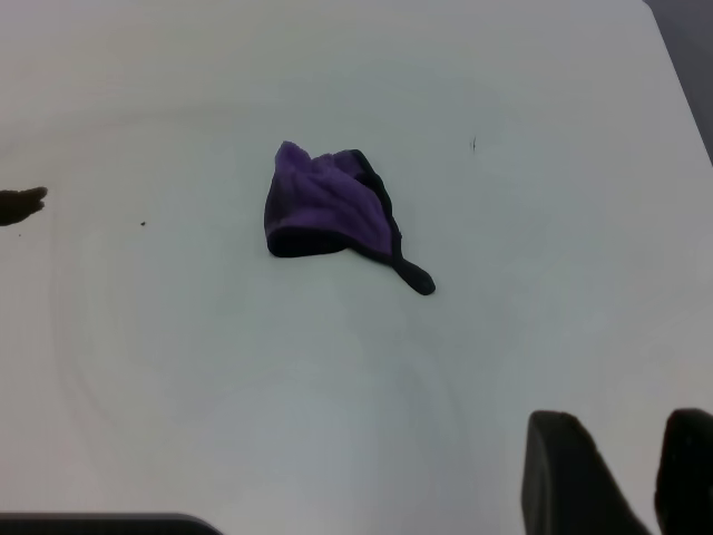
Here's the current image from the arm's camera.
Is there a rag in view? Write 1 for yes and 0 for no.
1
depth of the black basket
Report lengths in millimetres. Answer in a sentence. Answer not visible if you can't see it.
not visible
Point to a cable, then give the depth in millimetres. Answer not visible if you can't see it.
not visible
